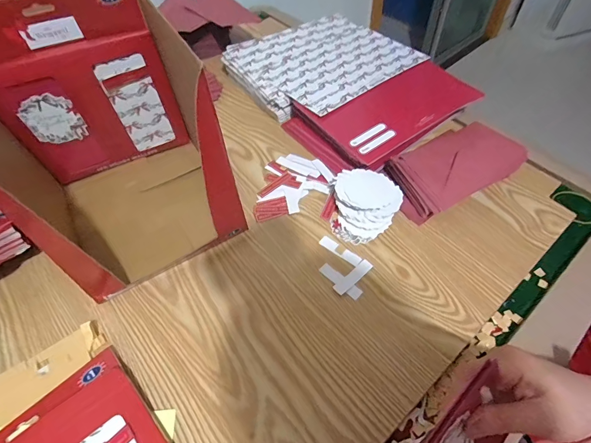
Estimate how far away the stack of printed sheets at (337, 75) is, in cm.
61.9
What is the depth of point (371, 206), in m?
0.448
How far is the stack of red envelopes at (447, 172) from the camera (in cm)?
49.6
